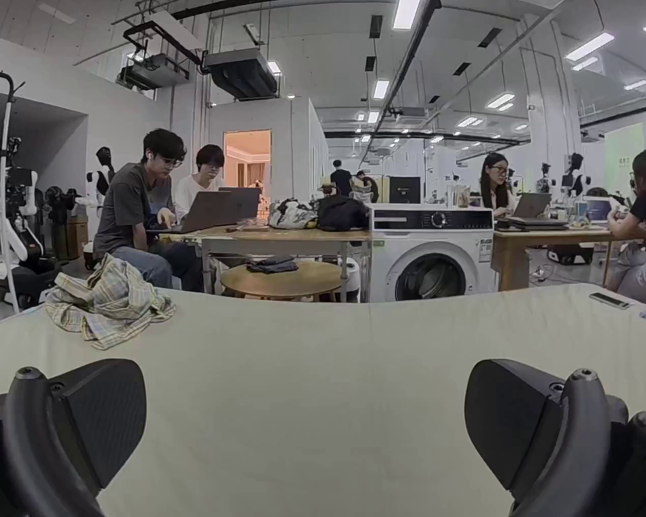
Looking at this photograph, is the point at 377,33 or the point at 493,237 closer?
the point at 493,237

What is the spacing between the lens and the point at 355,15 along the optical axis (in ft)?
16.04

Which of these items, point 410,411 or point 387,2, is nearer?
point 410,411

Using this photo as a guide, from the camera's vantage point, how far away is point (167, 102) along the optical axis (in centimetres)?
488.5

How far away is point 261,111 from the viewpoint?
5.62 meters

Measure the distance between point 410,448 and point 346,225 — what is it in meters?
1.06

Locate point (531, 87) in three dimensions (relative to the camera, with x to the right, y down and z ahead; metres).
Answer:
(4.788, -3.579, 4.610)

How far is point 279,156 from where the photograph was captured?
5831mm

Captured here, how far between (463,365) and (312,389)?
0.30 metres

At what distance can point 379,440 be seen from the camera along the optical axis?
349 millimetres

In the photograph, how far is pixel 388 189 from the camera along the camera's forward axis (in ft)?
24.46

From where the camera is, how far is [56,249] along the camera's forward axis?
3098 millimetres

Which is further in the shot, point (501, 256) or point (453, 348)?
point (501, 256)

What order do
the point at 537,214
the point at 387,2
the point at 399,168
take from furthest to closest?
1. the point at 399,168
2. the point at 387,2
3. the point at 537,214

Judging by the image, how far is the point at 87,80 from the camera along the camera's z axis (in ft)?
9.66

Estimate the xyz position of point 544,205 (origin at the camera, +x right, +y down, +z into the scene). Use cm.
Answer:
(144.6, -28.9, 151.2)

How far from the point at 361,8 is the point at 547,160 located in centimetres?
516.8

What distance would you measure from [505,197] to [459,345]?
1.77 meters

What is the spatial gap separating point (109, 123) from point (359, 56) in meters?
6.21

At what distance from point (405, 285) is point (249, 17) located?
652.0cm

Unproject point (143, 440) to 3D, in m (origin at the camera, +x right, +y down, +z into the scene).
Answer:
(-0.233, 0.258, 0.297)

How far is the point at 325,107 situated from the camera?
24.222 feet

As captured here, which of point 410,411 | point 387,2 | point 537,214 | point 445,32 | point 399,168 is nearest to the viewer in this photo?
point 410,411
